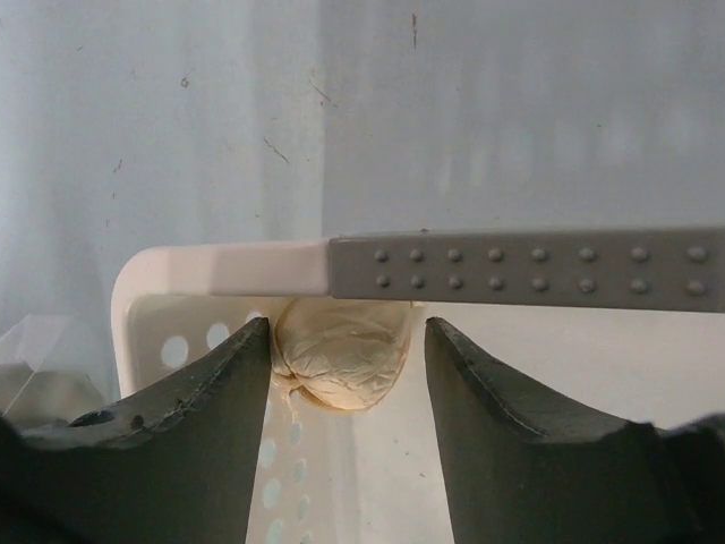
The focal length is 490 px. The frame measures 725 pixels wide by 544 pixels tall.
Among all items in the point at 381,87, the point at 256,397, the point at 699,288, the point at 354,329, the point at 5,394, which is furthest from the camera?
the point at 5,394

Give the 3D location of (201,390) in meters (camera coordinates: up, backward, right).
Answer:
(-0.022, -0.088, -0.030)

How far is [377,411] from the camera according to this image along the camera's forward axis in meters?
0.184

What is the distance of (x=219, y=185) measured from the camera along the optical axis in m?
0.207

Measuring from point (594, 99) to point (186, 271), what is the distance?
121 millimetres

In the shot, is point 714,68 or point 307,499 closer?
point 714,68

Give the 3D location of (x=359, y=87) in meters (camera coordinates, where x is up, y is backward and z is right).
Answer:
(0.065, -0.172, -0.001)

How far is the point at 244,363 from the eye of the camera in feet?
0.356

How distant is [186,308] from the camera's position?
0.423 feet

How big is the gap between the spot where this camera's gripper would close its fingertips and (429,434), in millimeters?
56

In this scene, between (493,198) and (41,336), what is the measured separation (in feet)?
0.876

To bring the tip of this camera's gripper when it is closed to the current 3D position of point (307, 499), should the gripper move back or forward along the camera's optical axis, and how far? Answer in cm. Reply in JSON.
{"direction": "forward", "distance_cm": 3.8}

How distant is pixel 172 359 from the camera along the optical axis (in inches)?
5.11

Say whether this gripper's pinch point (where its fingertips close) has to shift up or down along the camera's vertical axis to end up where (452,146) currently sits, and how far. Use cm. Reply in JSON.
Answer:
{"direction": "up", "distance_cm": 5.9}

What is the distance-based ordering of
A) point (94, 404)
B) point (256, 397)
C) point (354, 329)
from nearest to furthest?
point (256, 397) → point (354, 329) → point (94, 404)

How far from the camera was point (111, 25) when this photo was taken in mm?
225

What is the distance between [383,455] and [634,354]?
9.5 cm

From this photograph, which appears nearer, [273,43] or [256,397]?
[256,397]

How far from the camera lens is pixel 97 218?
0.813 ft

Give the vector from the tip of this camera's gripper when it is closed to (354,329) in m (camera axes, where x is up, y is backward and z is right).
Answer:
(0.001, 0.009, 0.002)

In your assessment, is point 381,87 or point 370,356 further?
point 381,87

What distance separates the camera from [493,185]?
15.6 centimetres

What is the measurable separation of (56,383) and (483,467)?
9.94 inches

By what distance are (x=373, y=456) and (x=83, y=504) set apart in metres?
0.151

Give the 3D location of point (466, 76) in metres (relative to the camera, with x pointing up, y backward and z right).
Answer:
(0.062, -0.155, 0.033)

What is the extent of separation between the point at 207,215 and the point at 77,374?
138mm

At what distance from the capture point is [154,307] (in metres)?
0.121
